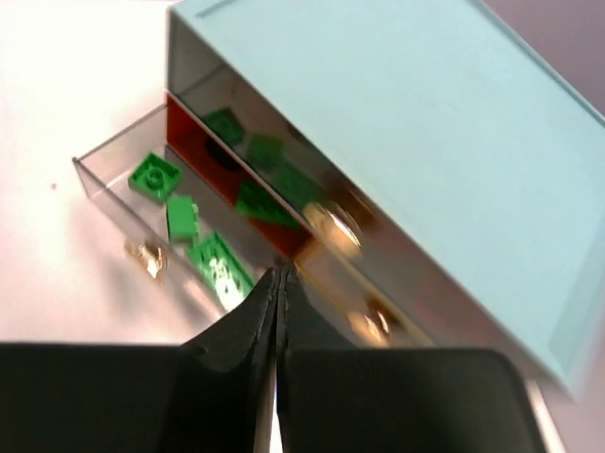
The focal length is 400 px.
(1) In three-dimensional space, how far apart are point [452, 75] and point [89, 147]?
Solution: 14.5 inches
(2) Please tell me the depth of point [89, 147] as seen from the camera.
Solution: 17.0 inches
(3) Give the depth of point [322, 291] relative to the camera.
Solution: 14.3 inches
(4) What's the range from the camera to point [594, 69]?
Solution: 15.4 inches
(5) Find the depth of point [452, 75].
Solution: 11.9 inches
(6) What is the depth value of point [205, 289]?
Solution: 13.1 inches
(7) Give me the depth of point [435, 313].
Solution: 10.8 inches
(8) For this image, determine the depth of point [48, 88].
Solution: 17.4 inches
